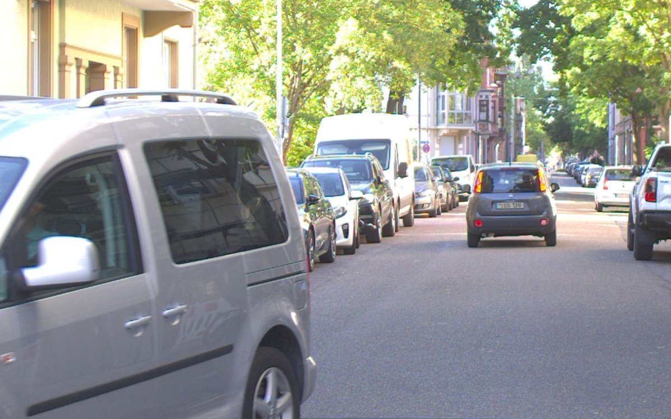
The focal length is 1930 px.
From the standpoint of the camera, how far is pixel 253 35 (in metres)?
60.8

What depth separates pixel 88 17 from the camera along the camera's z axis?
3109 centimetres

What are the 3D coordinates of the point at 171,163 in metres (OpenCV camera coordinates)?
(-0.71, -0.20, 8.40)

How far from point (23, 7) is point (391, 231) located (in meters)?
11.3

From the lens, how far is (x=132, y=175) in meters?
8.25

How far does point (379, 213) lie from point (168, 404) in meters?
28.9

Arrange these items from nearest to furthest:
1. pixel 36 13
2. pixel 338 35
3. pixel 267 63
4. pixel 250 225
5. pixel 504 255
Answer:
1. pixel 250 225
2. pixel 36 13
3. pixel 504 255
4. pixel 338 35
5. pixel 267 63

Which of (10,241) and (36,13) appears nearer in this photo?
(10,241)

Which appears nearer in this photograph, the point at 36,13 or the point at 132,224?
the point at 132,224

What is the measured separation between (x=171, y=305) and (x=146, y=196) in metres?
0.50

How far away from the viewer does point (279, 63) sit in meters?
61.8

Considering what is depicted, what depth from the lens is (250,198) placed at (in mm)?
8877

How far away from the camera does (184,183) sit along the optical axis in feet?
28.0

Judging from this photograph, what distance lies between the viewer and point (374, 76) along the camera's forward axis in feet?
212

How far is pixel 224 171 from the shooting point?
8.80 metres

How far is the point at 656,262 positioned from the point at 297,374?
20418 millimetres

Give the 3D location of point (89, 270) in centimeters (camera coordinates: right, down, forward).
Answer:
(-102, 25, 798)

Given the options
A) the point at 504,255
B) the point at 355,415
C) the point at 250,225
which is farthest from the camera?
the point at 504,255

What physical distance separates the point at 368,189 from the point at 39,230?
25375 millimetres

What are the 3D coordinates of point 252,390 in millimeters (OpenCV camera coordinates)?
(-375, 811, 8712)

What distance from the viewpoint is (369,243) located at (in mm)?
32473

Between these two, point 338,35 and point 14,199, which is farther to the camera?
point 338,35

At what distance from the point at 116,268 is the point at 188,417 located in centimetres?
111
